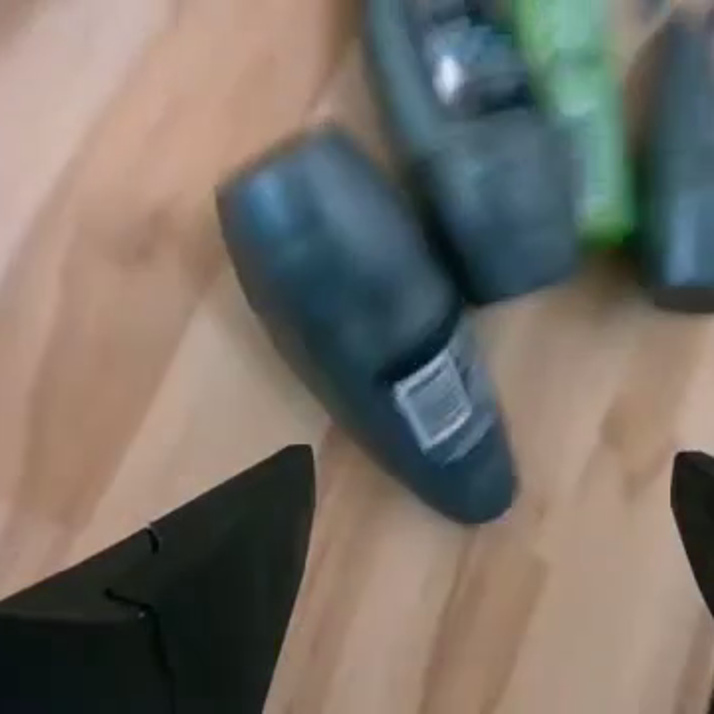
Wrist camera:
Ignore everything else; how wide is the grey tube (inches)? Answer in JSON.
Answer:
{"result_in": 1.7}
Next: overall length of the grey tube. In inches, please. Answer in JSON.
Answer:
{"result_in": 4.5}
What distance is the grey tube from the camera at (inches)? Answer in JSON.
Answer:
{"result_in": 5.8}
